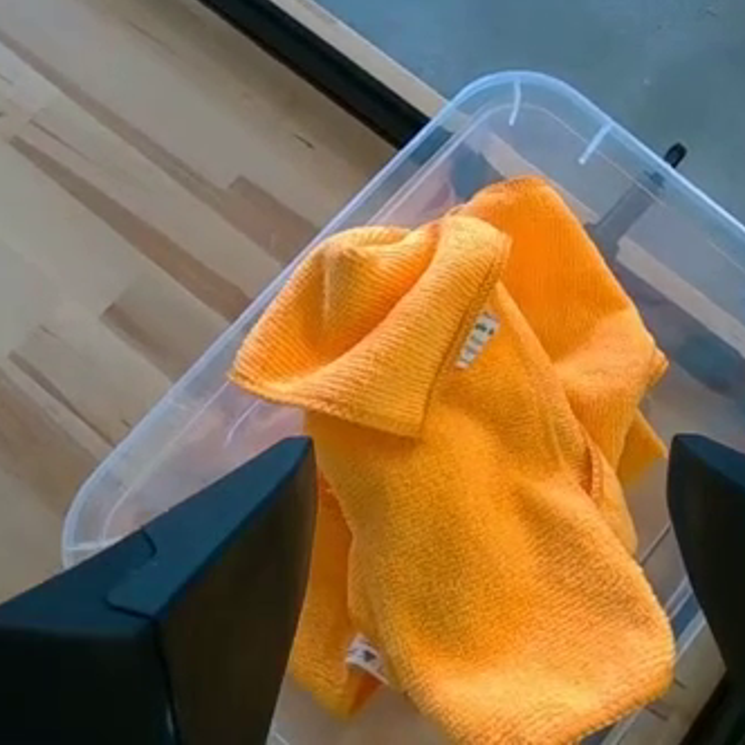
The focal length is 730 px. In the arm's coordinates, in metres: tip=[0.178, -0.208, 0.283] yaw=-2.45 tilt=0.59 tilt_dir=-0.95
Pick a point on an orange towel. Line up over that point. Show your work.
Orange towel: at (465, 476)
Going straight down, the gripper lands at: (442, 494)
Gap right in the image ≈ 0.009 m
Gap up in the image ≈ 0.006 m
Image right, in the arm's axes = (cos(yaw), sin(yaw)) = (cos(-2.45), sin(-2.45)) = (-0.770, -0.638)
Image up, in the arm's axes = (-sin(yaw), cos(yaw)) = (0.638, -0.770)
Move = gap right × image right + gap up × image up = 0.009 × (-0.770, -0.638) + 0.006 × (0.638, -0.770) = (-0.003, -0.010) m
New position = tip + move = (0.178, -0.208) + (-0.003, -0.010) = (0.175, -0.218) m
Length of the move = √((-0.003)² + (-0.010)²) = 0.010 m
Lined up to begin with (within 0.02 m)? 0.010 < 0.02, so yes
